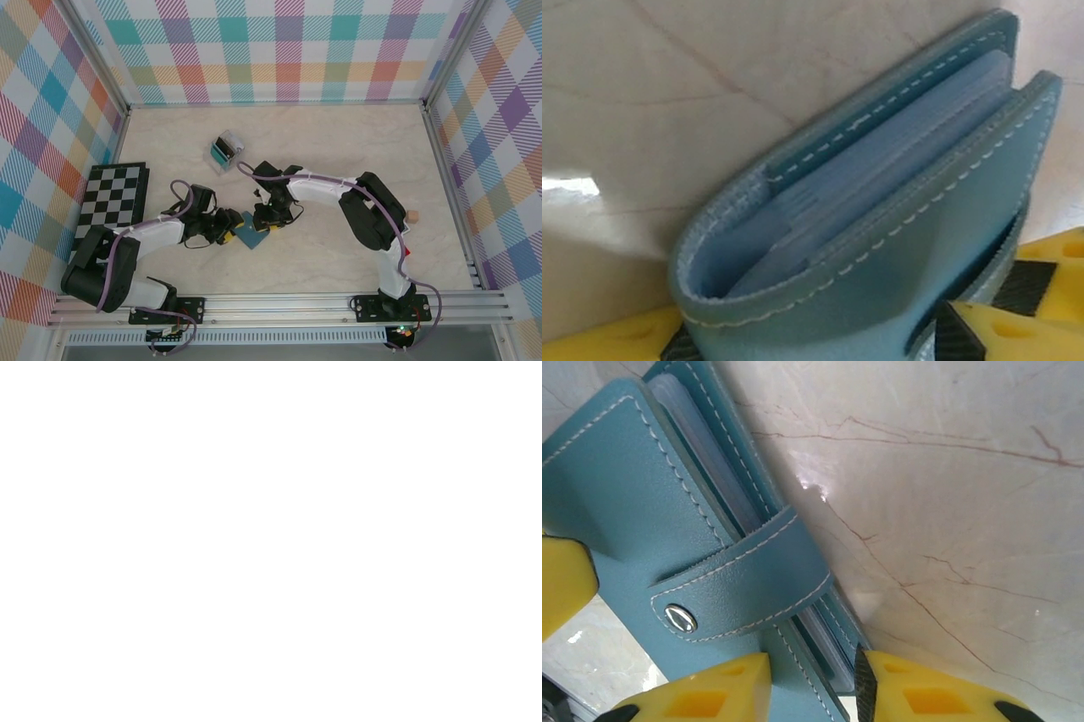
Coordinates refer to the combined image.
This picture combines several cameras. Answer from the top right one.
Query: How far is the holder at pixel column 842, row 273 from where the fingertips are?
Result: Approx. 0.024 meters.
